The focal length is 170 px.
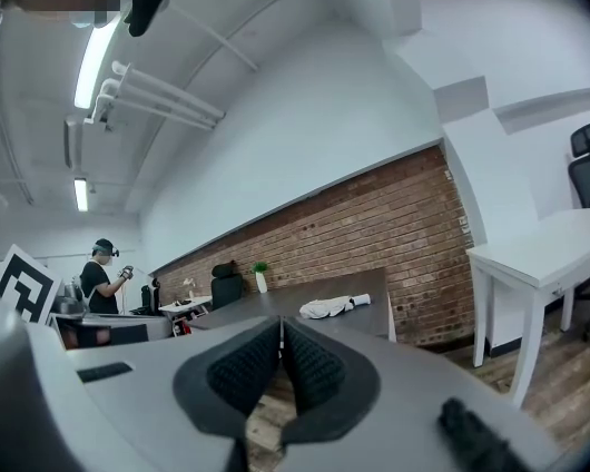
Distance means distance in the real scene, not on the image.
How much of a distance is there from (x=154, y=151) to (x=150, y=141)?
0.307 m

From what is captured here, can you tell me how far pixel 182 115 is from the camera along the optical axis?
1554mm

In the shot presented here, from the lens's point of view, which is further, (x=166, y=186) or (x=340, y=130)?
(x=166, y=186)

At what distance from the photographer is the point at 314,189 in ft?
4.003

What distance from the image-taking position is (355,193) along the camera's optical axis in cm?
120.4

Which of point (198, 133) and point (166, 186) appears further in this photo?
point (166, 186)

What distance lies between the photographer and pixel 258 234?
5.432 feet

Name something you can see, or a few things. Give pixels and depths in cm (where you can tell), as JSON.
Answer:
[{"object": "person", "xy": [104, 278]}, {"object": "umbrella", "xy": [332, 305], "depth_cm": 63.5}]

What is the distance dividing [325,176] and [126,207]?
204.56 inches

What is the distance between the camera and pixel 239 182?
158.9 cm

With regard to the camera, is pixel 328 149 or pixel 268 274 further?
pixel 268 274

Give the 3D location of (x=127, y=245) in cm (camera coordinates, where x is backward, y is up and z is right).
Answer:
(-331.5, -27.1, -451.4)

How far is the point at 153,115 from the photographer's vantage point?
5.391 ft

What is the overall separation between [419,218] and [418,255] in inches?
9.67

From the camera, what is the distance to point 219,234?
69.27 inches

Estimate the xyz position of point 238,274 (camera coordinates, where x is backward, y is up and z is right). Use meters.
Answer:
(-1.702, -0.412, -0.594)

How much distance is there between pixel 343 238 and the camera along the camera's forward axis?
126.3cm

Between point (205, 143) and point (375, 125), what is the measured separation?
205.0 centimetres
